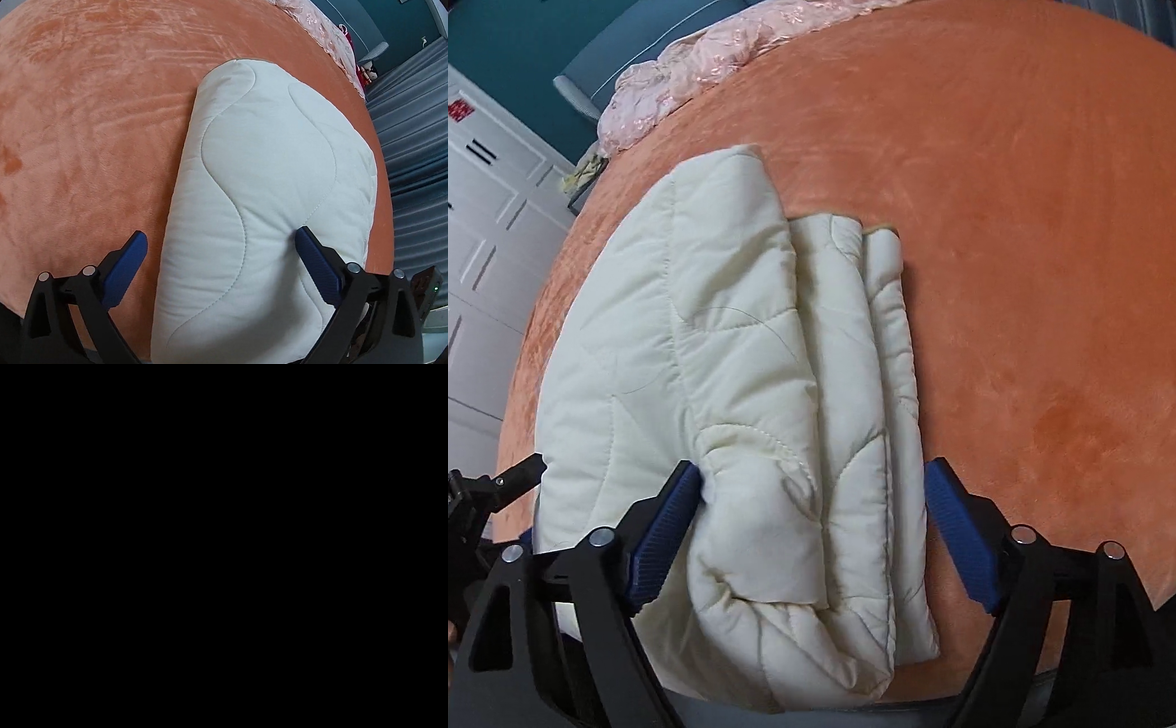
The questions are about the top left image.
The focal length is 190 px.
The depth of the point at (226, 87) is 167 mm.
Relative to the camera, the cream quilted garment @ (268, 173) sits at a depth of 128 mm.
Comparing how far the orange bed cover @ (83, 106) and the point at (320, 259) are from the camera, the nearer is the point at (320, 259).
